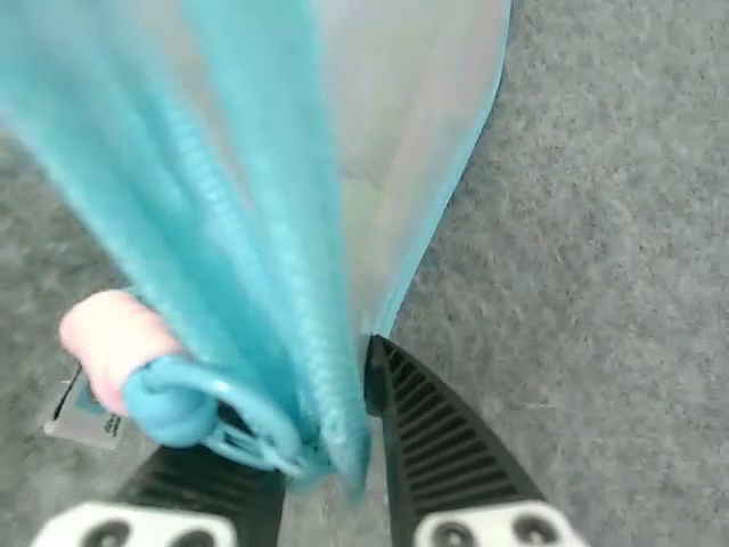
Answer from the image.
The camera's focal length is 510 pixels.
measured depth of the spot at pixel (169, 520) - 0.07 meters.
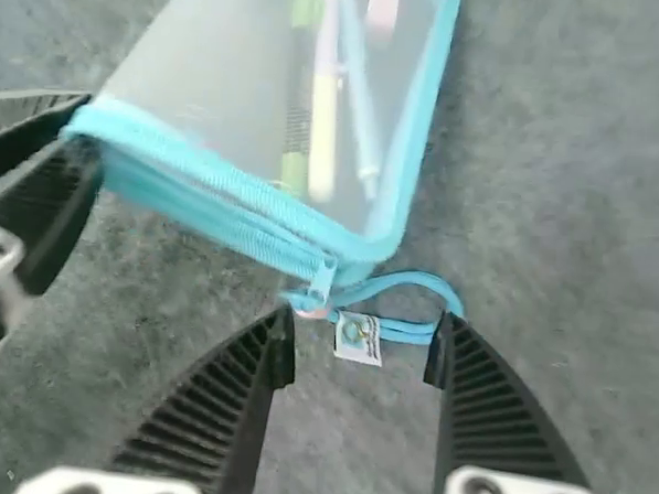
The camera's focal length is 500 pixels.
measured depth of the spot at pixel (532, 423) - 0.09 meters.
